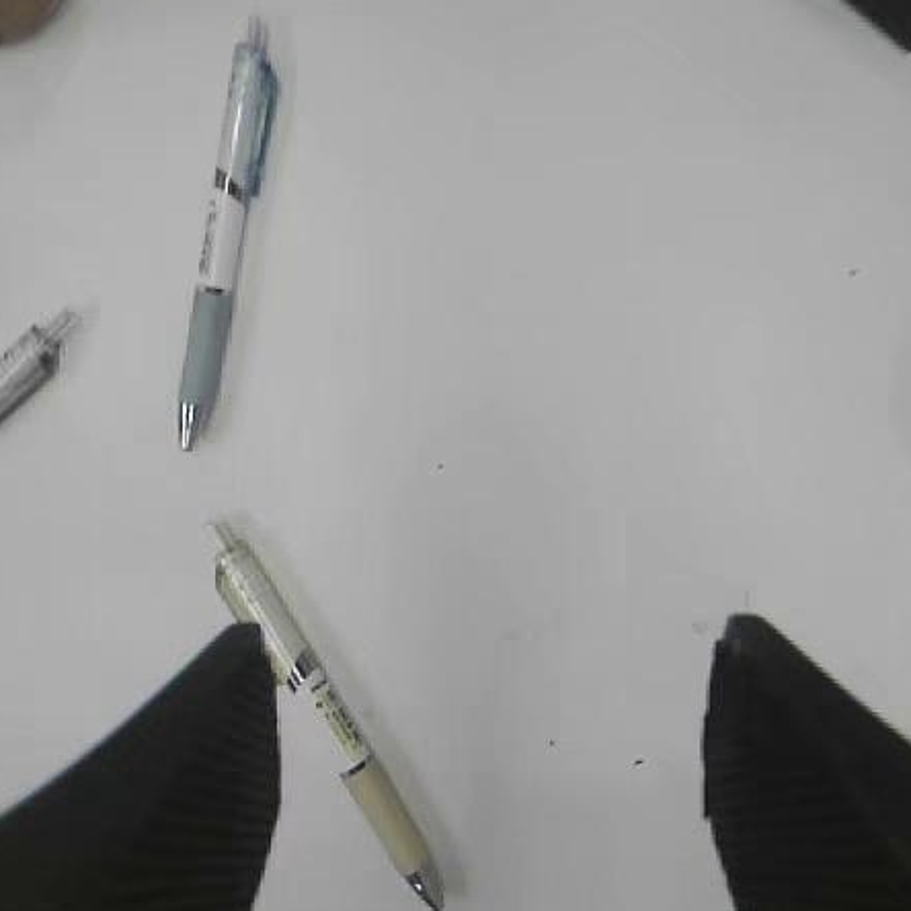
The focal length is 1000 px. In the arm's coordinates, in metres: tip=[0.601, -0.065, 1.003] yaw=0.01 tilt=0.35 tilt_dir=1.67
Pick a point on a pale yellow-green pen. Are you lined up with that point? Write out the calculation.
Pale yellow-green pen: pixel (245, 587)
Going straight down, the gripper lands at: (498, 459)
Error right in the image ≈ -0.083 m
Error up in the image ≈ -0.041 m
Image right, in the arm's axes = (cos(yaw), sin(yaw)) = (cos(0.01), sin(0.01)) = (1.000, 0.010)
Image up, in the arm's axes = (-sin(yaw), cos(yaw)) = (-0.010, 1.000)
Move = error right × image right + error up × image up = -0.083 × (1.000, 0.010) + (-0.041) × (-0.010, 1.000) = (-0.083, -0.042) m
Goal = tip + move = (0.601, -0.065) + (-0.083, -0.042) = (0.518, -0.107) m
Distance to move = √((-0.083)² + (-0.042)²) = 0.093 m
Lined up (within 0.02 m)? 0.093 ≥ 0.02, so no
